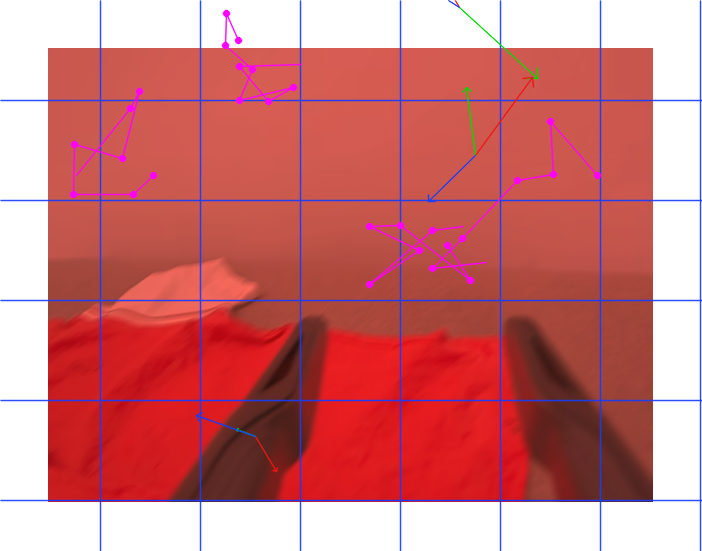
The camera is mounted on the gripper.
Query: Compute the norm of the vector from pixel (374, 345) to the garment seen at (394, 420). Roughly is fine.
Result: 78 millimeters
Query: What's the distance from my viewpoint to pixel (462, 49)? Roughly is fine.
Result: 508 millimeters
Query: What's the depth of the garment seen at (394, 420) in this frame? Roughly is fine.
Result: 275 millimeters
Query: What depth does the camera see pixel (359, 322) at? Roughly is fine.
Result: 382 millimeters
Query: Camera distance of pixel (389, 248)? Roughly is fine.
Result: 673 millimeters
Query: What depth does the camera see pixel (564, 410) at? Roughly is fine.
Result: 73 millimeters
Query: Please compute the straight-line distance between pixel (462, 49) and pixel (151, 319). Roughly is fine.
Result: 433 millimeters
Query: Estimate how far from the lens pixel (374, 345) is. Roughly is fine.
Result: 344 millimeters
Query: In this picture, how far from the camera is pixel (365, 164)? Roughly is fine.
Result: 618 millimeters
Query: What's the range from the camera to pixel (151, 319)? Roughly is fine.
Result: 437 millimeters
